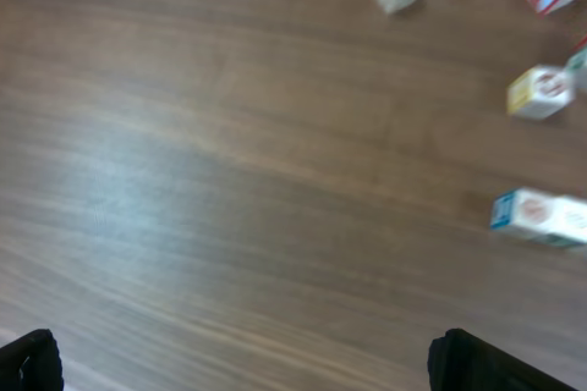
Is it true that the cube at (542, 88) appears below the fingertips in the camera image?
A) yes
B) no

B

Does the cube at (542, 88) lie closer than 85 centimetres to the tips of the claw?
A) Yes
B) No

A

